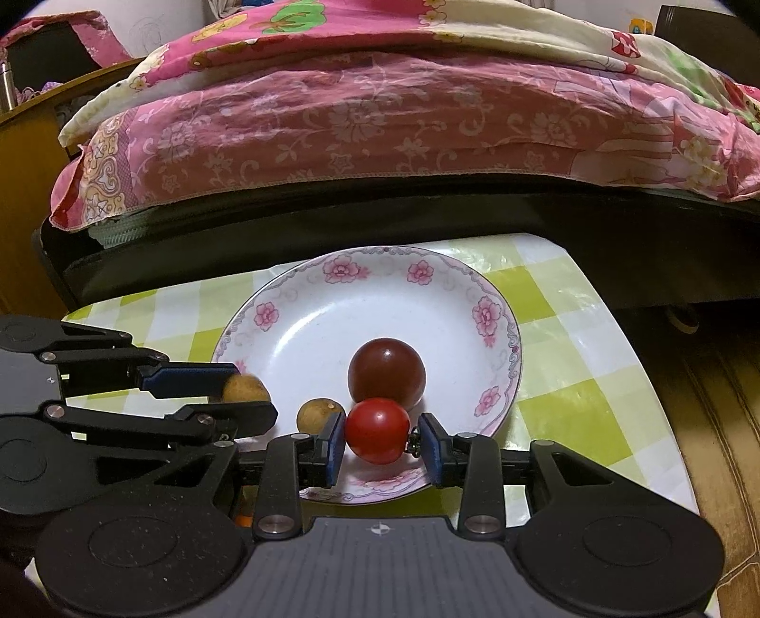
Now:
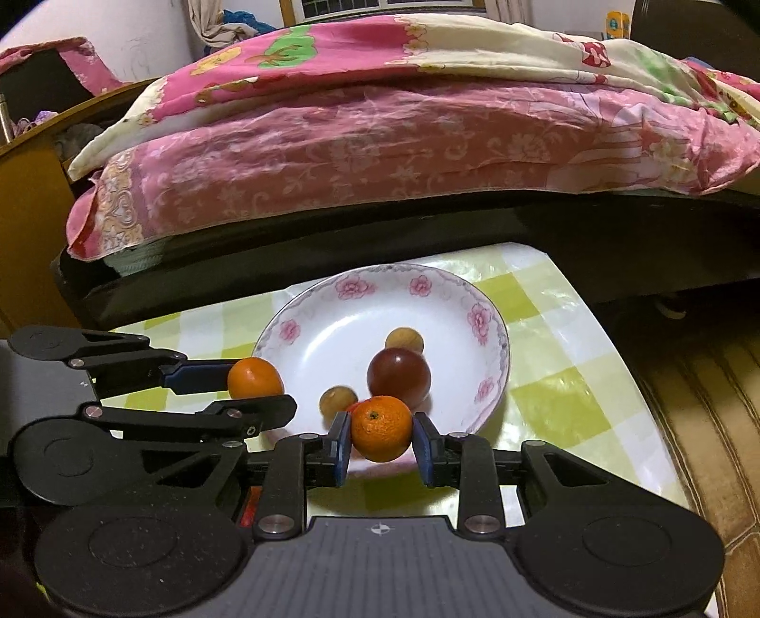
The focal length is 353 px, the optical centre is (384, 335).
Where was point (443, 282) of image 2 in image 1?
[447, 270]
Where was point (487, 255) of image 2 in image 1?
[499, 244]
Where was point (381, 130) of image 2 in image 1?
[388, 97]
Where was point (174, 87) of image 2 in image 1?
[174, 53]
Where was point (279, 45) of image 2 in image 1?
[287, 12]
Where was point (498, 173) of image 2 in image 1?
[517, 154]
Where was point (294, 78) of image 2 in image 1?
[296, 40]
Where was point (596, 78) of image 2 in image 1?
[626, 66]
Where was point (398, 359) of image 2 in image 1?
[388, 354]
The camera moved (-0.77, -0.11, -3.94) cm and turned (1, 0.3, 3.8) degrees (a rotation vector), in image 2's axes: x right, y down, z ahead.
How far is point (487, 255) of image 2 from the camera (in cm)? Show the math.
Same point in image 1: (499, 244)
Lens distortion: too large to triangulate
Depth ~ 32.2 cm
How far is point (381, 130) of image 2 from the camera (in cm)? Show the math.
Same point in image 1: (388, 97)
Lens distortion: too large to triangulate
Depth ~ 27.1 cm
